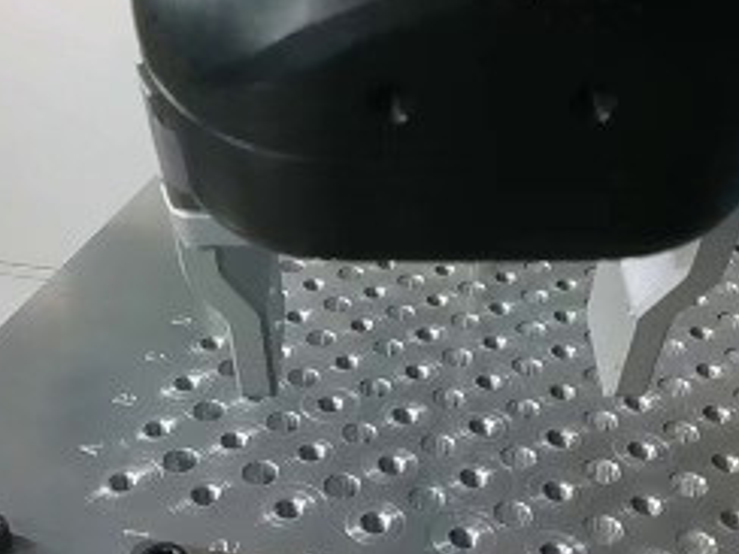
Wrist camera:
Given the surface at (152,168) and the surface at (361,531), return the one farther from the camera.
It would be the surface at (152,168).
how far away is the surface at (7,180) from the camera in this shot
Roughly 1517 mm.
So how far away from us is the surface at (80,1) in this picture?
That's 1335 mm.
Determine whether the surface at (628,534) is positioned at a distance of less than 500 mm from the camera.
yes
